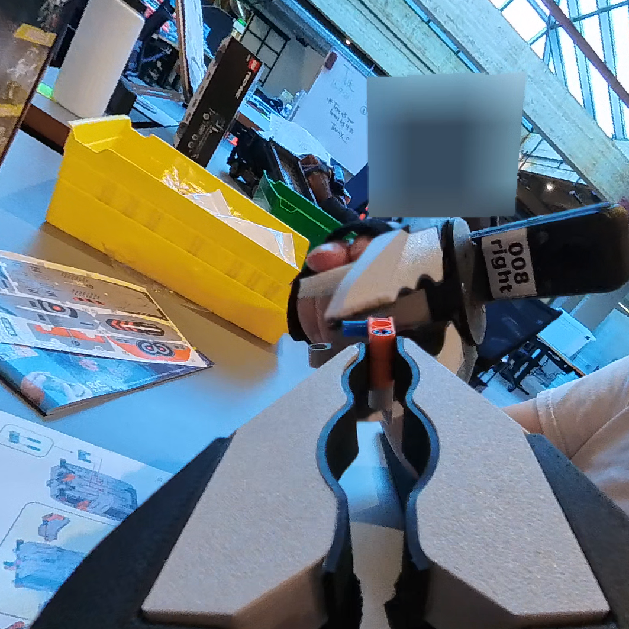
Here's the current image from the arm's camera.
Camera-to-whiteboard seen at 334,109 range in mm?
3826mm
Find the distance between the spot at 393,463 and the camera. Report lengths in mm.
513mm
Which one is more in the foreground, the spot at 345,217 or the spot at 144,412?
The spot at 144,412
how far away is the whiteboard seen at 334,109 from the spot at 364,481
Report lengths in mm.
3752mm
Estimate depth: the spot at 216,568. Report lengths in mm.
68mm
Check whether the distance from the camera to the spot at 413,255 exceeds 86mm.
Yes
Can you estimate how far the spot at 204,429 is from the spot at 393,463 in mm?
227mm
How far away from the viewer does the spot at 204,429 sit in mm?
391mm
